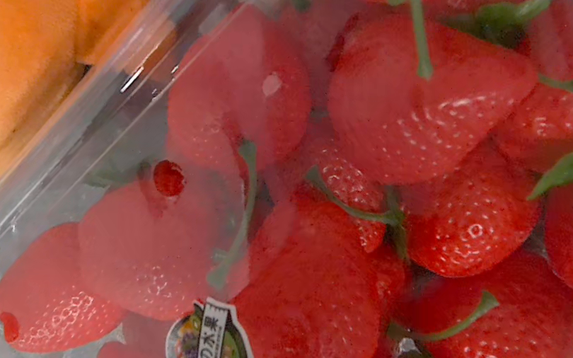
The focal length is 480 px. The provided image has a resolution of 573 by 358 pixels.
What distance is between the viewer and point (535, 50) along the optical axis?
0.113 meters

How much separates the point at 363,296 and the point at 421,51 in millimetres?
53

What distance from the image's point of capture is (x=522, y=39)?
0.115 meters

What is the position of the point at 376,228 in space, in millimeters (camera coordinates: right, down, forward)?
(24, 12, 138)

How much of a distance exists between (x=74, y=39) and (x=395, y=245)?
0.394ft

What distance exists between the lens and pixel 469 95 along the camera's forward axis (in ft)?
0.335

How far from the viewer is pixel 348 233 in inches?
4.68

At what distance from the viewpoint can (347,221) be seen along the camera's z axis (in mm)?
122

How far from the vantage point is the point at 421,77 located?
0.102m

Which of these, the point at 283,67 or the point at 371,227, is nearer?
the point at 283,67

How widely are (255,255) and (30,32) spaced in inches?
3.87

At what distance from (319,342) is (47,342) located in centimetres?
8.7

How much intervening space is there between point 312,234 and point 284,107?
29 millimetres

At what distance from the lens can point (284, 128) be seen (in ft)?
0.385

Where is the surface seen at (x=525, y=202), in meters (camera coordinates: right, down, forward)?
(0.059, 0.005, 0.129)

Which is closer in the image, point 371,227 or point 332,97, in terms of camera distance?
point 332,97

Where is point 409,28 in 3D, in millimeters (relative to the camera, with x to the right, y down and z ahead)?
(26, -30, 103)

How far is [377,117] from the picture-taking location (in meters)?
0.107

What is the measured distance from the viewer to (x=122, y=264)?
12.7 cm

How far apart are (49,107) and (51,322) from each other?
2.87 inches
